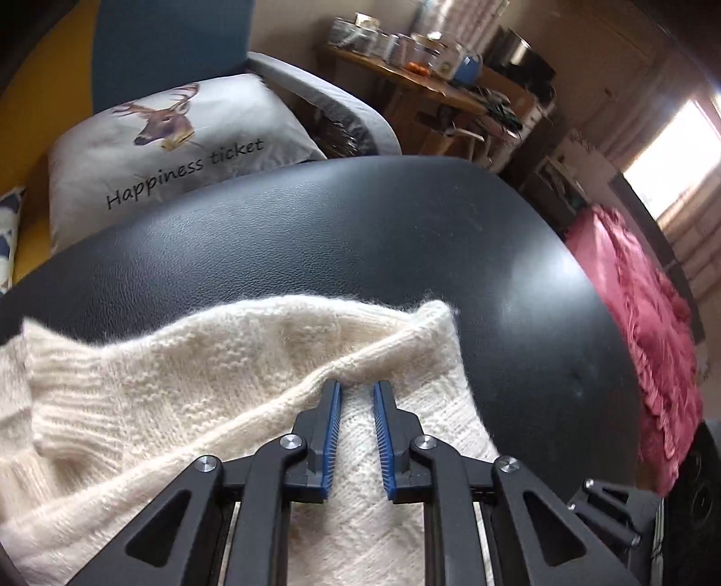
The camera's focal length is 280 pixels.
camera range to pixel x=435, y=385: 132 mm
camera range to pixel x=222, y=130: 346 mm
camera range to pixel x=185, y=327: 101 mm
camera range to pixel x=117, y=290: 114 mm
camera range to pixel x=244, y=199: 174 mm
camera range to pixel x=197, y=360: 100 mm
